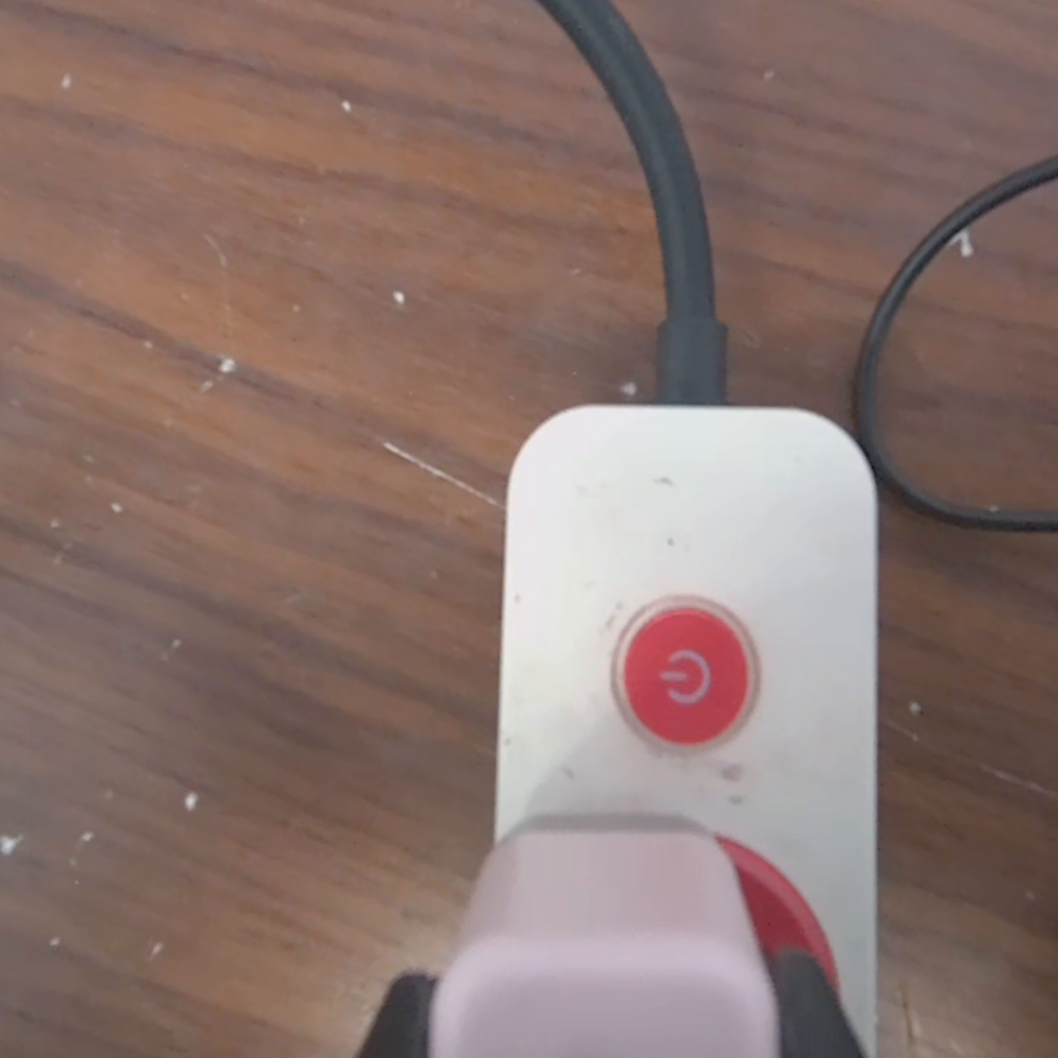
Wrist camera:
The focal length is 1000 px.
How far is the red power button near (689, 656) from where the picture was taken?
About 10.0 cm from the camera.
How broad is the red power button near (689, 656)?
roughly 1.3 cm
